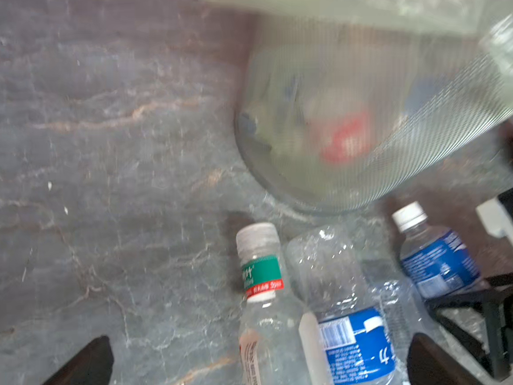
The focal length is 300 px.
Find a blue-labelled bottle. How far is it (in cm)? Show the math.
Pixel: (438, 265)
Edges: (402, 266), (459, 235)
Apparent size = √((459 − 402)² + (266 − 235)²) = 65 px
Real size ≈ 6.7 cm
Distance = focal length × real size / apparent size = 300 × 6.7 / 65 = 30.9 cm
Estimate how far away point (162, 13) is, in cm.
42.4
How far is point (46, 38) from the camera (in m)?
0.351
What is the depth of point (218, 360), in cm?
25.9
